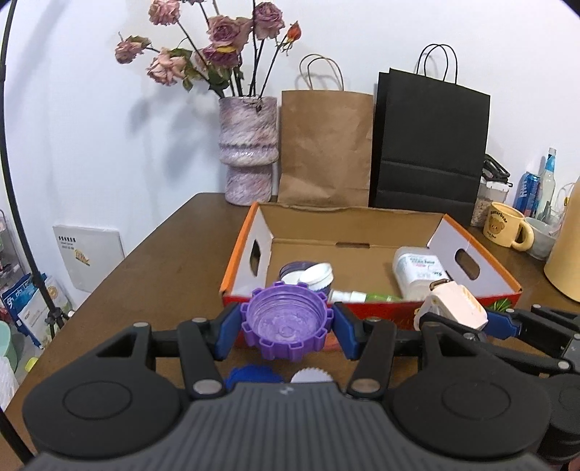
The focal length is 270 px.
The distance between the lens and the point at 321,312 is 14.6 cm.
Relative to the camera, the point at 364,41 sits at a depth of 50.2 cm.
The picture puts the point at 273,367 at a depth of 24.1 cm.
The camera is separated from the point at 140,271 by 36.9 cm.
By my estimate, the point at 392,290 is 35.5 cm from the camera.
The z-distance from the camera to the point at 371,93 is 56.3 cm.
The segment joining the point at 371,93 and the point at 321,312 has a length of 60.6 cm.
